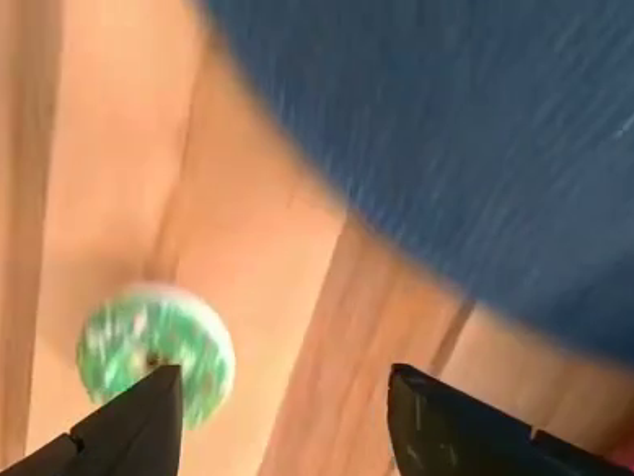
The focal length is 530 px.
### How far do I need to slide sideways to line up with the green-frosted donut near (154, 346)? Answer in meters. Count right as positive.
-0.033

